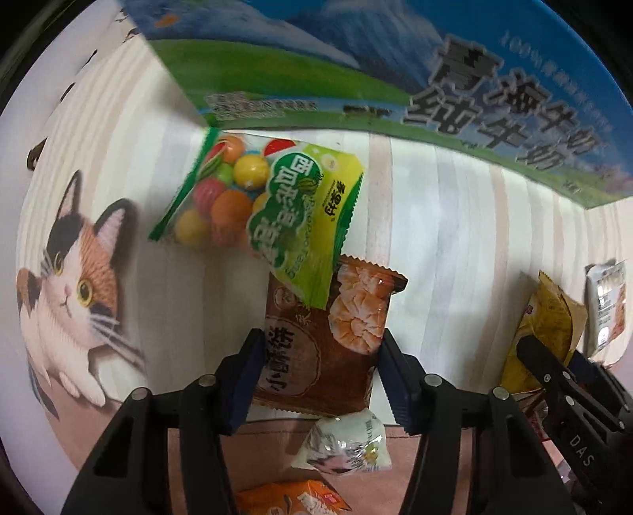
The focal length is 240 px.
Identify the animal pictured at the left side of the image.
It is a cartoon calico cat printed on the surface.

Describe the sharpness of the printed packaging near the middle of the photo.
The packaging near the middle is reasonably sharp, with its larger printed characters legible.

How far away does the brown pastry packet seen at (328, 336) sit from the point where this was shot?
Maybe 10.4cm.

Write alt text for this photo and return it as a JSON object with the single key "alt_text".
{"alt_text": "Black gripper jaws around a brown snack packet, with a bag of colorful round candies and other wrapped snacks on a striped surface with a cat print."}

